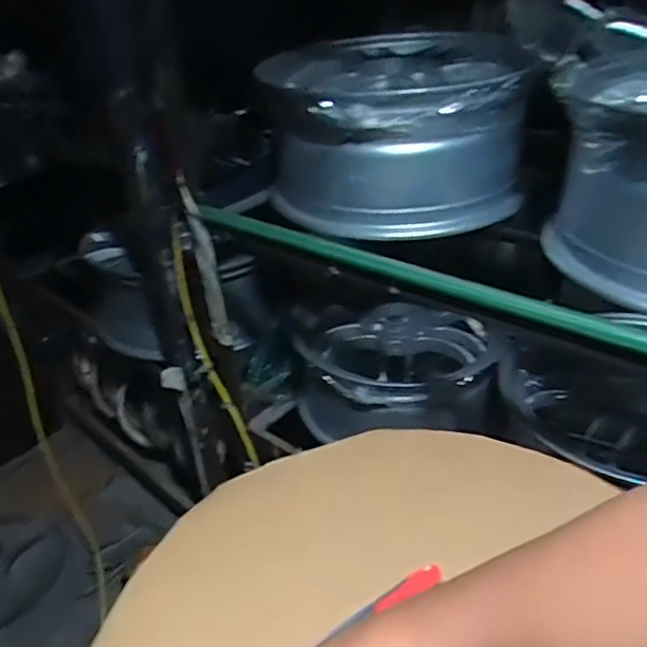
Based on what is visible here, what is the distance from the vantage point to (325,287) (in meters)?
1.364

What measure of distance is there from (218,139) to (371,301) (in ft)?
1.589

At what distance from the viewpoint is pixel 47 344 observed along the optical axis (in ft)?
6.929

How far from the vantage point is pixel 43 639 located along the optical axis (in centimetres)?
180.1

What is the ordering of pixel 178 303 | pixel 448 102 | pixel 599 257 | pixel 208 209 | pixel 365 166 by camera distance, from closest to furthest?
pixel 599 257 < pixel 448 102 < pixel 365 166 < pixel 208 209 < pixel 178 303

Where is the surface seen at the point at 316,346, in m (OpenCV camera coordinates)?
(-0.015, 0.048, 1.256)

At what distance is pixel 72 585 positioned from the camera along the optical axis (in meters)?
1.862

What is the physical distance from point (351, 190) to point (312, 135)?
0.124m

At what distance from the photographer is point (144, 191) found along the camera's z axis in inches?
45.60

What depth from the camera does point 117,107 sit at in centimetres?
107.2

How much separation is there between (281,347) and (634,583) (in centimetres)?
118.1

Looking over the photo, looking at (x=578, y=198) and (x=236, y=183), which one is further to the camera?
(x=236, y=183)

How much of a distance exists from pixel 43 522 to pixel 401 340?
1.398 metres

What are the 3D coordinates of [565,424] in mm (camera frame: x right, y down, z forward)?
(418, 175, 1019)

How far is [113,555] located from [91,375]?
0.670 m

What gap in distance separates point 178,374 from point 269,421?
0.775 feet

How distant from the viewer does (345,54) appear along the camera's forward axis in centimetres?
104.5

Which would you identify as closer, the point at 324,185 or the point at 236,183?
the point at 324,185

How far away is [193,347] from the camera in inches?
51.75

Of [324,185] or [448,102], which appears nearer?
[448,102]

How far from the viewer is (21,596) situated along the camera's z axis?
185.2 cm

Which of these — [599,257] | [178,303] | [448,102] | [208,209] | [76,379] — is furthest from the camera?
[76,379]

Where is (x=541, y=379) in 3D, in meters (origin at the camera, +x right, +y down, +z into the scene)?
(0.394, 0.100, 1.062)
